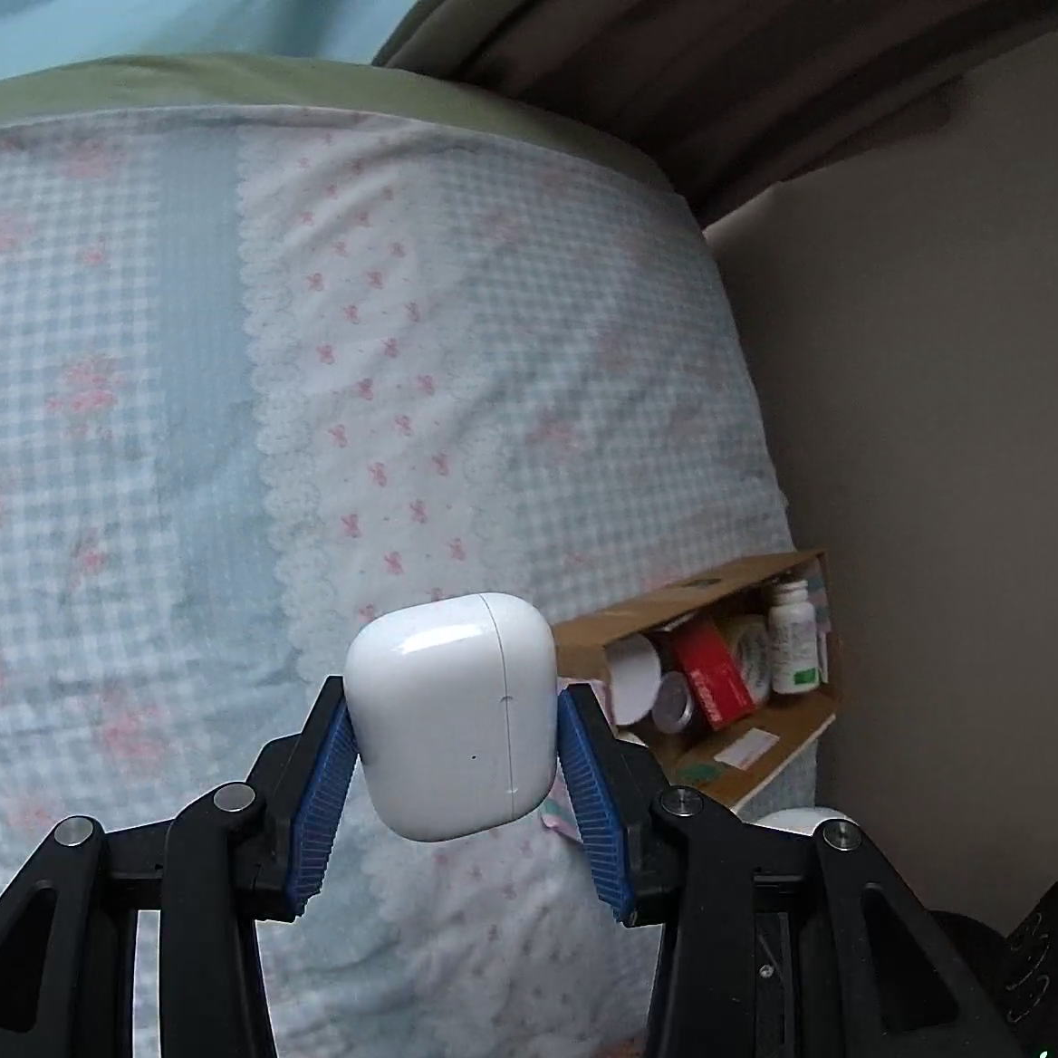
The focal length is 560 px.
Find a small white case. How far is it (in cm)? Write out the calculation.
Pixel: (447, 685)
Endpoints: (357, 741), (557, 691)
Span in the image = √((557 - 357)² + (741 - 691)²) = 206 px
True span ≈ 4.1 cm
Distance from the camera = focal length × true span / span in the image = 560 × 4.1 / 206 = 11.1 cm
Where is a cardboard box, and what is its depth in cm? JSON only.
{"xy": [729, 591], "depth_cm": 39.0}
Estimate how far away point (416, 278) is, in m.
0.404
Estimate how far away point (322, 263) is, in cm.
36.8
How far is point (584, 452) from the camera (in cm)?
46.0
